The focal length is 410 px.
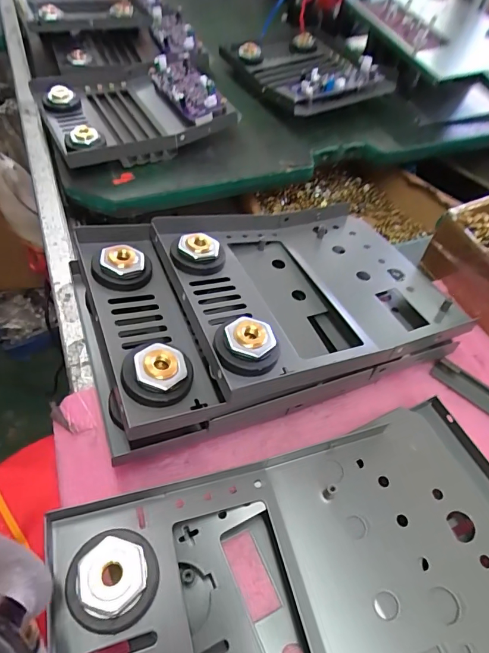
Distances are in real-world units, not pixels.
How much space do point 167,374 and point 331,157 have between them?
35.3 cm

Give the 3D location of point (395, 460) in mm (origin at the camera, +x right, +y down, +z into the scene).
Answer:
(85, 75, 229)

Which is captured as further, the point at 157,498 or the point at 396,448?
the point at 396,448

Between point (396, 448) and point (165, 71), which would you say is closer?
point (396, 448)

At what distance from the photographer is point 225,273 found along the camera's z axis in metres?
0.282

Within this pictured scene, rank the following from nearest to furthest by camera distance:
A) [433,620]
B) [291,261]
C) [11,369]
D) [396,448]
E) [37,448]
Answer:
1. [433,620]
2. [396,448]
3. [291,261]
4. [37,448]
5. [11,369]

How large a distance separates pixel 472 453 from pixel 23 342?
44.29 inches

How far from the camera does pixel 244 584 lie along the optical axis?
21.1cm

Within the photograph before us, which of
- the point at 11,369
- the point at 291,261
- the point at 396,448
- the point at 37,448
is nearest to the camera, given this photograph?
the point at 396,448

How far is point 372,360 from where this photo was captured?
242 millimetres

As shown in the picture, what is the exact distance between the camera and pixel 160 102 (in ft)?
1.586

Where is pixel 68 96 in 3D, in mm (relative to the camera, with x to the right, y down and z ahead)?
(-190, -249, 441)

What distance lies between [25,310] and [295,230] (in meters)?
1.016

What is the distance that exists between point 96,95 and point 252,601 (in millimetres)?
512

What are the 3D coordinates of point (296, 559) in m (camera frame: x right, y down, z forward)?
(0.026, 0.116, 0.204)

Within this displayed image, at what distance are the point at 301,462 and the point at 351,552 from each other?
0.049 meters

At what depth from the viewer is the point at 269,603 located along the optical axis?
207 millimetres

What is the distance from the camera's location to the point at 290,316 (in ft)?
0.951

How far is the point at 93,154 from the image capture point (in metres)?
0.383

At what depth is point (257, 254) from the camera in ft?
1.056

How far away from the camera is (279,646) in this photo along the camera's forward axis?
0.644 ft

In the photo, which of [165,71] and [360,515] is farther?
[165,71]

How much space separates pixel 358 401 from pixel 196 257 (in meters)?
0.146
